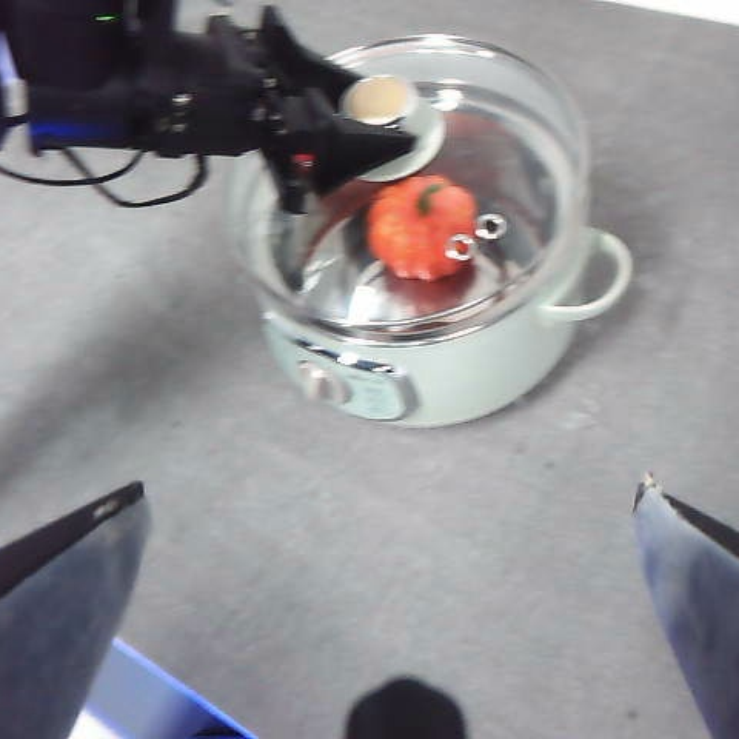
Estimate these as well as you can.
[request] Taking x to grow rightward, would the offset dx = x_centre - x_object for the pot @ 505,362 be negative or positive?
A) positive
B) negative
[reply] B
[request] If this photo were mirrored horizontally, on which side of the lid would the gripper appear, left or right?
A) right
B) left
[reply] A
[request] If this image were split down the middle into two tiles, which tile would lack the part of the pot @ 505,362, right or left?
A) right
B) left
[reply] B
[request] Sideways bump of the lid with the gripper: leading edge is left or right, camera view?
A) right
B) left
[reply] A
